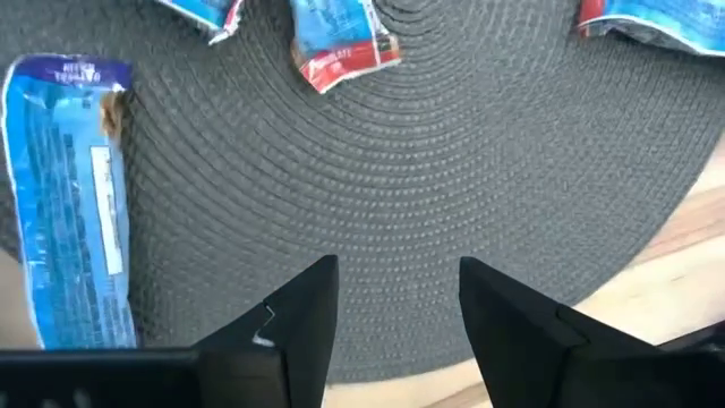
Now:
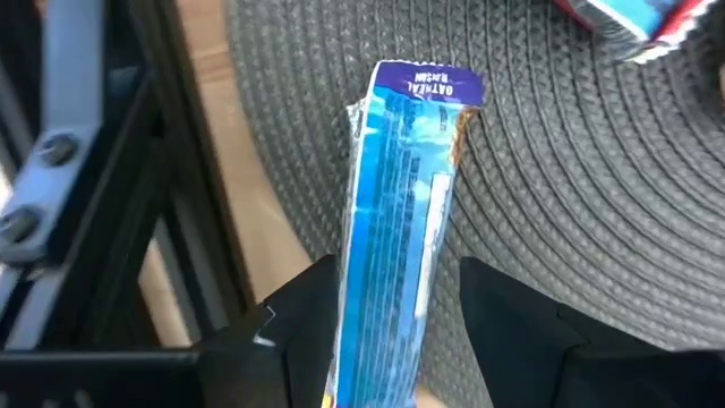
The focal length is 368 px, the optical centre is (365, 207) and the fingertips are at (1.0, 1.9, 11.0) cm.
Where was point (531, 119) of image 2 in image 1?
[182, 96]
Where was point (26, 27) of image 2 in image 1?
out of view
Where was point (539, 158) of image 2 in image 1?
[198, 127]
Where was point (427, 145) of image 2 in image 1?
[74, 122]
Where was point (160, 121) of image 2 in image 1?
out of view
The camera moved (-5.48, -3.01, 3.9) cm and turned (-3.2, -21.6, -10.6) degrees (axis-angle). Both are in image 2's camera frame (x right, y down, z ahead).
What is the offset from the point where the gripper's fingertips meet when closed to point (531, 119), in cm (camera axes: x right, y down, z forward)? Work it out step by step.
Match in image 1: (182, 96)
Lens distortion: small
Corrected for the turn = (182, 96) rotated by (3.2, 21.6, 10.6) degrees = (354, 67)
Shift in x = 354 - 531 = -177 px
Pixels from centre = 354 - 365 = -11 px
Depth = (focal length × move right - pixels from centre × move ahead) / shift = (368 × (-5.48) - (-11) × 3.9) / (-177) = (-2016.64 - (-42.9)) / (-177) = -1973.74 / (-177) = 11.2 cm
Right of the camera = (x - centre x) × depth / focal length = (531 - 365) × 11.2 / 368 = 5.1 cm
Down from the camera = (y - centre y) × depth / focal length = (119 - 207) × 11.2 / 368 = -2.7 cm
Offset = (right, down, depth) - fingertips = (5.1, -2.7, 11.2) - (1.0, 1.9, 11.0) = (4.1, -4.6, 0.2) cm
Between the fingers? no
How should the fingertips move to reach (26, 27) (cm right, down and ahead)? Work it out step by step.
Match in image 1: out of view, so can't triangulate
Estimated depth ≈ 10.7 cm
Right of the camera ≈ -10.0 cm
Down from the camera ≈ -5.3 cm
Offset = (right, down, depth) - fingertips = (-10.0, -5.3, 10.7) - (1.0, 1.9, 11.0) = (-11.0, -7.2, -0.3) cm
Between the fingers? no
